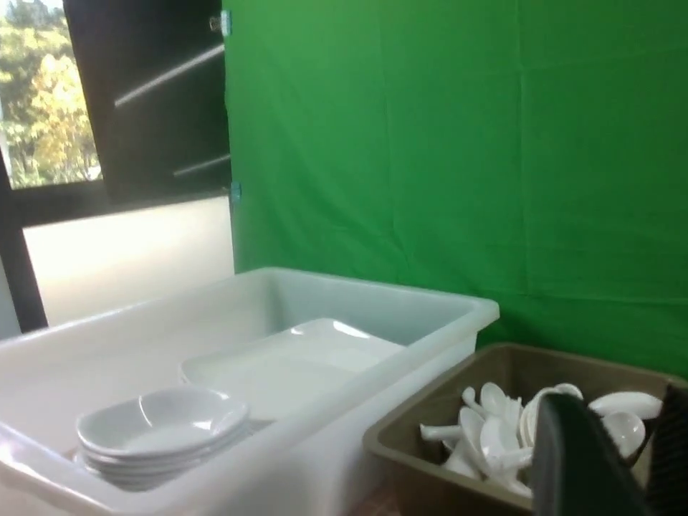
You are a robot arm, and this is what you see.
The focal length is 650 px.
Could you check which is nearer to the camera, pixel (x=196, y=451) or pixel (x=454, y=282)?
Options: pixel (x=196, y=451) | pixel (x=454, y=282)
Answer: pixel (x=196, y=451)
How far does the camera sit from pixel (x=354, y=28)?
Options: 1.71 m | 0.85 m
Answer: 0.85 m
Can you tell how far pixel (x=466, y=345) is from the camera?
Options: 0.43 m | 0.26 m | 0.73 m | 1.22 m
Answer: 0.73 m
Tell me if pixel (x=38, y=223) is nearer to the camera than 4 m.
Options: No | Yes
Answer: Yes
Next, the distance between pixel (x=454, y=282) and pixel (x=278, y=293).
Options: 0.28 m | 1.23 m | 0.75 m | 0.46 m
Answer: 0.28 m
